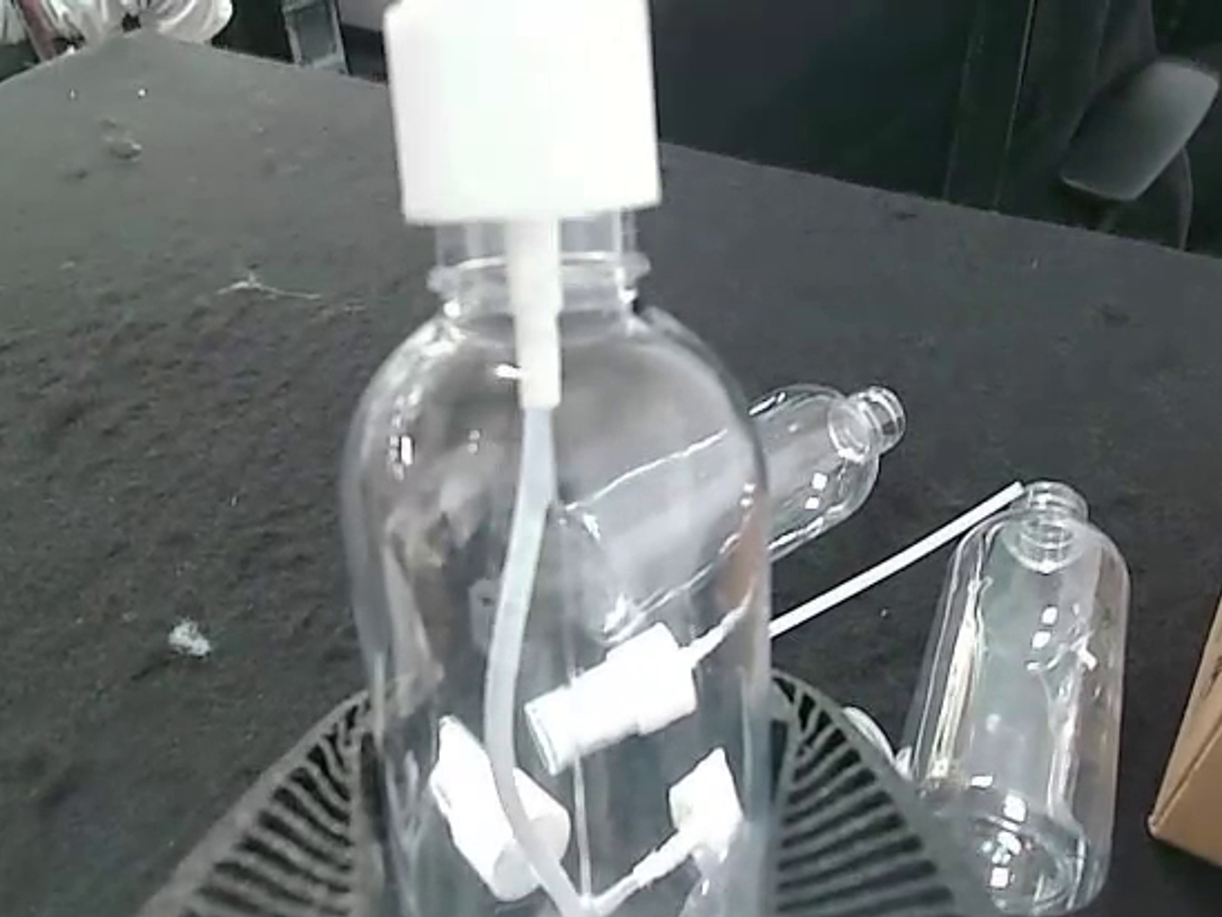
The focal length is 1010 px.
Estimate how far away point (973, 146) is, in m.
0.699
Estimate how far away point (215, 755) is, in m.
0.247
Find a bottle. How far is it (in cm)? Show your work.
Pixel: (1013, 726)
Edges: (917, 691), (1120, 705)
Apparent size = √((1120 − 917)² + (705 − 691)²) = 203 px
Real size ≈ 4.4 cm
Distance = focal length × real size / apparent size = 1010 × 4.4 / 203 = 21.9 cm
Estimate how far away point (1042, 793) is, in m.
0.202
